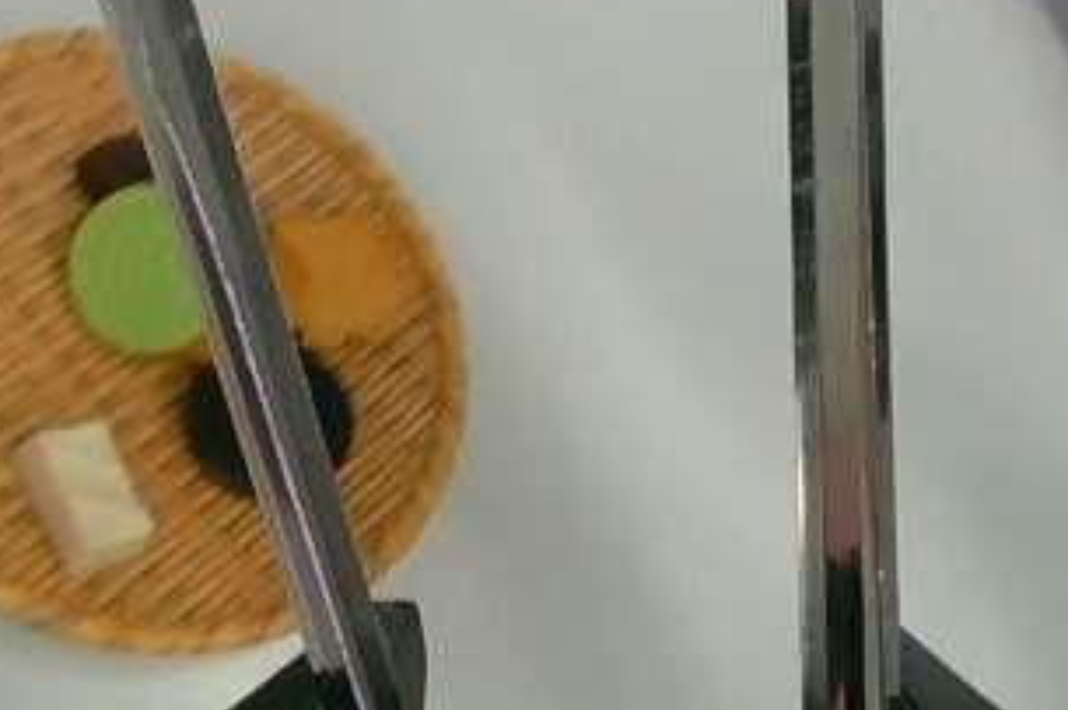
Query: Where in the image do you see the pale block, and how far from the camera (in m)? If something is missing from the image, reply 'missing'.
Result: (89, 494), 0.340 m
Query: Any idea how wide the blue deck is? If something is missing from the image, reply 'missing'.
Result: missing
